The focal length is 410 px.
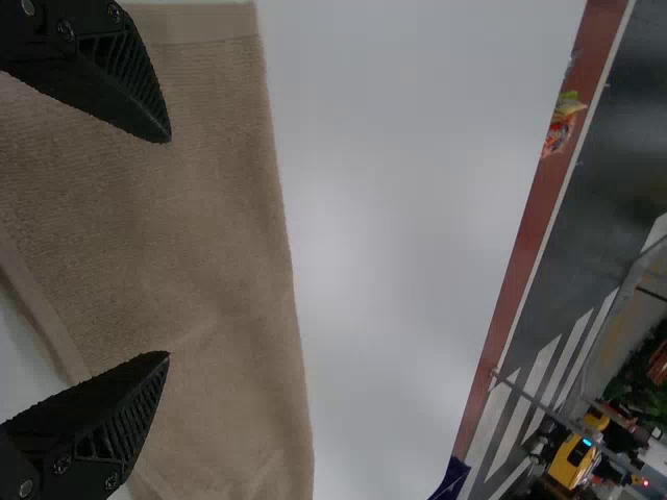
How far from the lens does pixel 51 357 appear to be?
24.3 centimetres

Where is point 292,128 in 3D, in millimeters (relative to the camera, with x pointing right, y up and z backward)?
(-28, 82, -285)

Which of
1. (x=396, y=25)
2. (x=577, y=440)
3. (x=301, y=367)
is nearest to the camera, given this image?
(x=396, y=25)

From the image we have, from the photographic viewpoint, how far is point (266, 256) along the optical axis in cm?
30.6

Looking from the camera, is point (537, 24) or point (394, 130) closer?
point (394, 130)

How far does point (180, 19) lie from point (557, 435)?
784.1 cm

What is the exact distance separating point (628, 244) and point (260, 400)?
19.534 feet

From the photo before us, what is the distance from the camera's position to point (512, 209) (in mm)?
551

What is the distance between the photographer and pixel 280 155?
0.288 meters

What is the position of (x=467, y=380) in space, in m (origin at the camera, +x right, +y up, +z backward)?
(0.236, -0.236, -0.714)

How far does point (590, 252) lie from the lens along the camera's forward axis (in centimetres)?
401.5

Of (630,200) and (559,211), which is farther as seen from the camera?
(630,200)

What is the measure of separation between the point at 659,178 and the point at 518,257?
3178 mm

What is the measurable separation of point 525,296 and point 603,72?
1681mm

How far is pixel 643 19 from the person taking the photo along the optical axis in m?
2.568

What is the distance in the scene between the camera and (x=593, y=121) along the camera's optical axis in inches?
107.39

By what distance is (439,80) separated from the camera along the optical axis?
14.10 inches

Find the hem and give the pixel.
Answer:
(208, 22)
